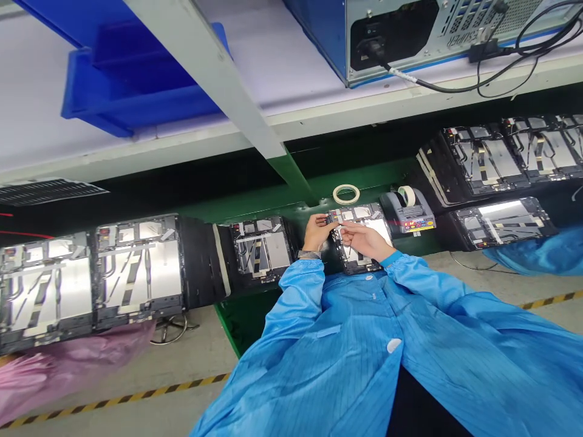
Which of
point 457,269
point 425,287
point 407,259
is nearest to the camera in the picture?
point 425,287

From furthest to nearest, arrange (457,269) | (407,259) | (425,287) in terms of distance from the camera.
(457,269) → (407,259) → (425,287)

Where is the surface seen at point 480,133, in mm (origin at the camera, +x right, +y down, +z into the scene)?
(464, -285, 374)

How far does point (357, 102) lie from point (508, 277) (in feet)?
5.87

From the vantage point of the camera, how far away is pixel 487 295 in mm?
275

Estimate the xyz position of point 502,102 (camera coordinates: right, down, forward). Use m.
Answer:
(1.002, -0.754, 0.698)

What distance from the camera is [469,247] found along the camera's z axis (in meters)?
0.41

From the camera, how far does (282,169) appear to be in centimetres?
41.3

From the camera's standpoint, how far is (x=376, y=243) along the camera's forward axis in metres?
0.40

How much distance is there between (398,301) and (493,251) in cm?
100.1

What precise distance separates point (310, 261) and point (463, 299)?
321 millimetres

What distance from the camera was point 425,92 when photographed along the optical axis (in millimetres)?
272

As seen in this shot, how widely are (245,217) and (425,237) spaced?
0.70 metres

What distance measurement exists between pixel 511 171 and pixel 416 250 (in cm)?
41.1

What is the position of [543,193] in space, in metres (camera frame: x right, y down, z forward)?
(0.932, -0.128, 0.498)

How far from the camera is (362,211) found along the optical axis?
515 millimetres

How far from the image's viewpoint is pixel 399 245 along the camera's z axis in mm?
644

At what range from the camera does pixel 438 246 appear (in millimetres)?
560

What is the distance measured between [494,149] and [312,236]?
538 millimetres

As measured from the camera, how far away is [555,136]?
0.33m

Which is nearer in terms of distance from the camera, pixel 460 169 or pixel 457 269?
pixel 460 169

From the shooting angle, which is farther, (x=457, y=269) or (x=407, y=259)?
(x=457, y=269)
